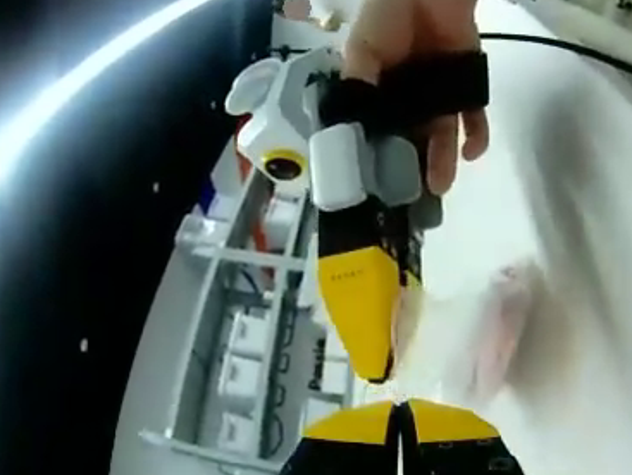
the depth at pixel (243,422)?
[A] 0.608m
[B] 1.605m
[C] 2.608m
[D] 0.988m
[C] 2.608m

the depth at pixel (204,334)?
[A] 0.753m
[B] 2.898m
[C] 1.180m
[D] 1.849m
[B] 2.898m

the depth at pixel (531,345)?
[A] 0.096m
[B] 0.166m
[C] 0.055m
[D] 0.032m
[B] 0.166m

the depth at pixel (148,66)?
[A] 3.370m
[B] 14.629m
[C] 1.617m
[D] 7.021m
[A] 3.370m

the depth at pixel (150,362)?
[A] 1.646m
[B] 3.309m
[B] 3.309m

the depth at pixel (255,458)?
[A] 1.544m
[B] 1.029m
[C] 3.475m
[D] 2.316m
[D] 2.316m

